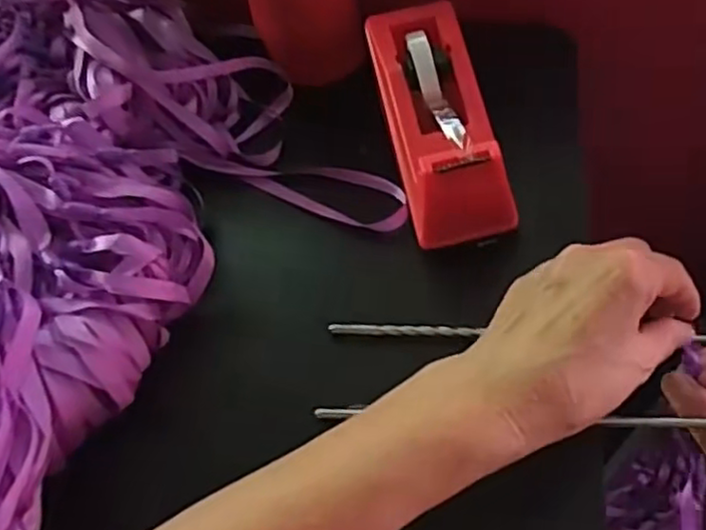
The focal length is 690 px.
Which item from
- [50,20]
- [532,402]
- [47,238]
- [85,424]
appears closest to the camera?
[532,402]

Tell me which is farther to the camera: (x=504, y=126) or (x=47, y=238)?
(x=504, y=126)

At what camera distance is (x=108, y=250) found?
0.398 meters

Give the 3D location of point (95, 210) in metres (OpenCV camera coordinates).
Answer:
(-0.140, -0.031, 0.416)

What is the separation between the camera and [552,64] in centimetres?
52.7

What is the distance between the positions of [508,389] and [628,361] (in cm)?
5.8

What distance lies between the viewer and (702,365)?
33.3 centimetres

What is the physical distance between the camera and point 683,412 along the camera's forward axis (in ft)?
1.085

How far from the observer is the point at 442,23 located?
432mm

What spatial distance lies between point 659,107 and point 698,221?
95 mm

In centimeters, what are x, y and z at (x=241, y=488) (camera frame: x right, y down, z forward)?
(-4.0, 8.5, 27.5)

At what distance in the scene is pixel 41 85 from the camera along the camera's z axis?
1.643ft

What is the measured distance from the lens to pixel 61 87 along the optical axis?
1.648 feet

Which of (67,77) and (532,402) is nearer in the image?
(532,402)

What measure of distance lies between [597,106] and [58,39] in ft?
1.319

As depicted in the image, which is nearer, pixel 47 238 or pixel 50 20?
pixel 47 238

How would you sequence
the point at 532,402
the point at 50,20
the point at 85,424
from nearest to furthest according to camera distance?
the point at 532,402 < the point at 85,424 < the point at 50,20

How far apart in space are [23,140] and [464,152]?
264 millimetres

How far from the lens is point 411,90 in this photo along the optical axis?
0.407 metres

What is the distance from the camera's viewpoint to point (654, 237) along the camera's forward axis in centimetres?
51.7

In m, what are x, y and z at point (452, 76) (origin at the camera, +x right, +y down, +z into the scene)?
(0.062, -0.112, 0.406)

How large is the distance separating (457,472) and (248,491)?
80 millimetres

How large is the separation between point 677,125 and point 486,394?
1.158 feet
